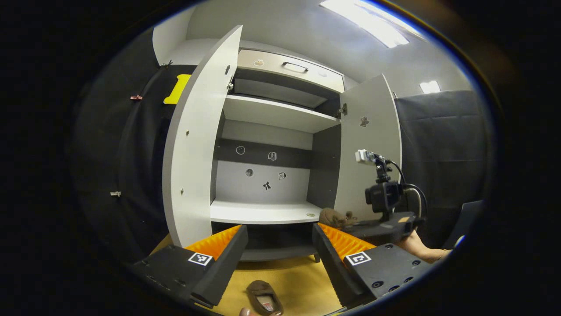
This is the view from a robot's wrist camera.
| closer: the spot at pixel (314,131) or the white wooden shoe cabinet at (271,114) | The white wooden shoe cabinet at (271,114). |
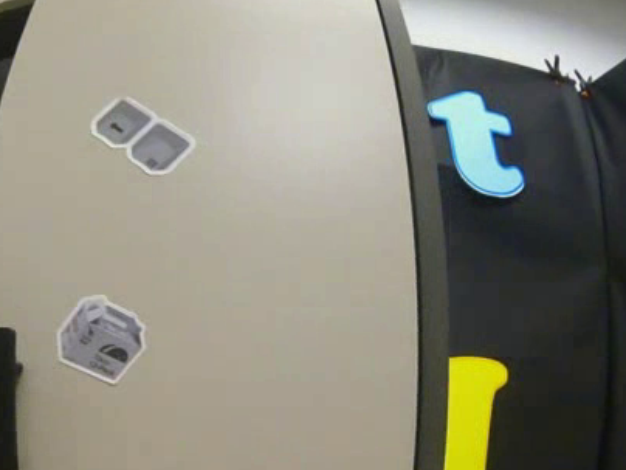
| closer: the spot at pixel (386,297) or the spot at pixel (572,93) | The spot at pixel (386,297). |
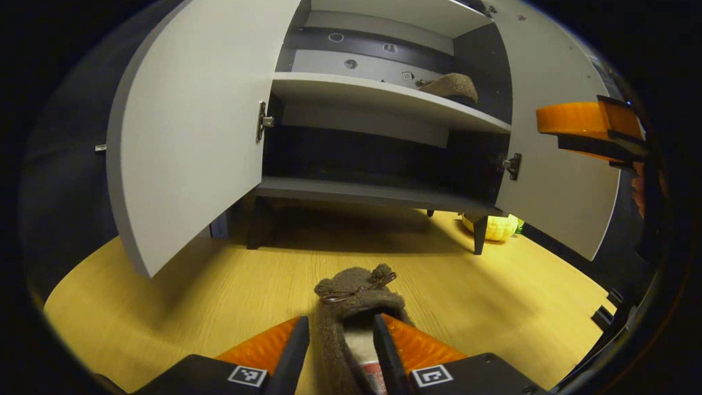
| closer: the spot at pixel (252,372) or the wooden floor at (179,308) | The spot at pixel (252,372). |
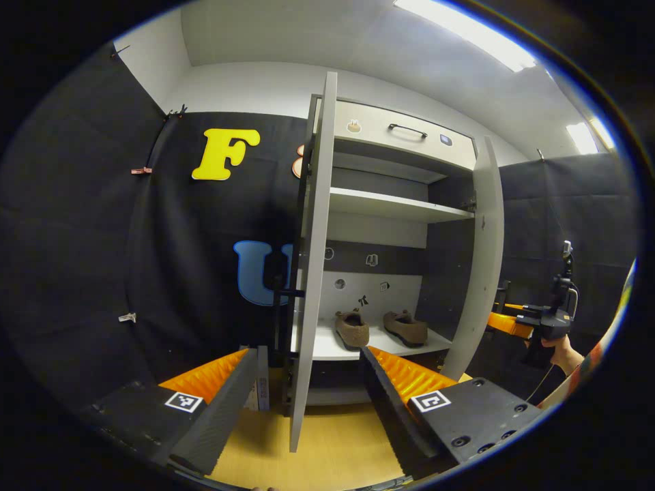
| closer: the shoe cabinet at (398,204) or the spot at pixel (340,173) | The shoe cabinet at (398,204). |
